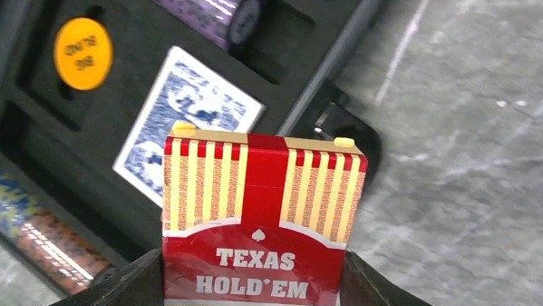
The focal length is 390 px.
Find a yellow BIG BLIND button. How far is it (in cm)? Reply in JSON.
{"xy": [83, 43], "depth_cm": 27.5}
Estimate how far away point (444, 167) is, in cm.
25.6
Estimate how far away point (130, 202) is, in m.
0.296
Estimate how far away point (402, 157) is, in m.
0.263
